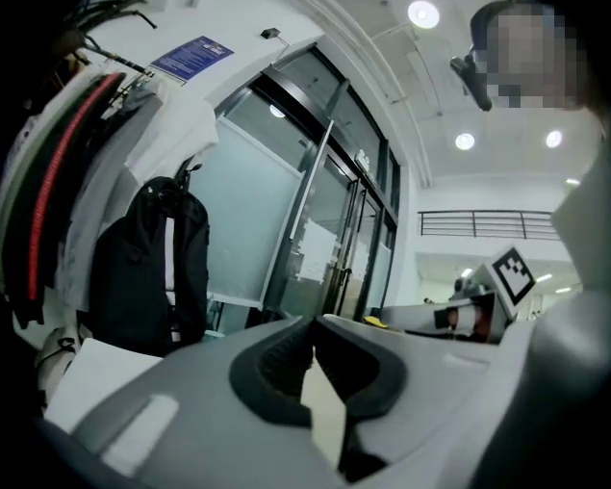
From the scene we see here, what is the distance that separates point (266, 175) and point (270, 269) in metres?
0.77

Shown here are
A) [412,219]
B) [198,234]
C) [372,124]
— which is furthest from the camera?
[412,219]

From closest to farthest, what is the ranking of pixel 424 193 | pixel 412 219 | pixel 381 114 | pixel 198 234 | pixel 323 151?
1. pixel 198 234
2. pixel 323 151
3. pixel 381 114
4. pixel 412 219
5. pixel 424 193

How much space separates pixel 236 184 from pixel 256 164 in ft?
0.81

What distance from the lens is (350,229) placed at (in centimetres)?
177.5

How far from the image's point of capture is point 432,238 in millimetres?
3297

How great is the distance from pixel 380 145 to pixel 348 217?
8.828ft

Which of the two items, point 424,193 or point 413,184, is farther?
point 424,193

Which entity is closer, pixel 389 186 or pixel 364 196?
pixel 364 196

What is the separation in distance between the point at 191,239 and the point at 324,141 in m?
1.53

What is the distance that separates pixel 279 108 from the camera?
1145 mm

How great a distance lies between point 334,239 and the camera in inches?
64.52

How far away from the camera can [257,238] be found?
3.609 ft

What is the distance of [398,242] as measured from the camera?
290.0 centimetres

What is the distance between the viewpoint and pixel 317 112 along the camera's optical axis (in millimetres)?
1268

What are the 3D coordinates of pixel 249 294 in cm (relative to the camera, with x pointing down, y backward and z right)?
(38.9, -107.2, -43.8)

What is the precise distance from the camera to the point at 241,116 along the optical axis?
927mm

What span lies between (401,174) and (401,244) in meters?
2.08

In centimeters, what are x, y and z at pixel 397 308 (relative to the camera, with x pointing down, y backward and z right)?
(7.3, -13.9, 10.3)

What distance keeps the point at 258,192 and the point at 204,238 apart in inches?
30.19

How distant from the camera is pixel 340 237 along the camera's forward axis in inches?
67.89

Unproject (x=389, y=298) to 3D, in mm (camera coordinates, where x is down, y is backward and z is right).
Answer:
(1133, -2644, 1719)
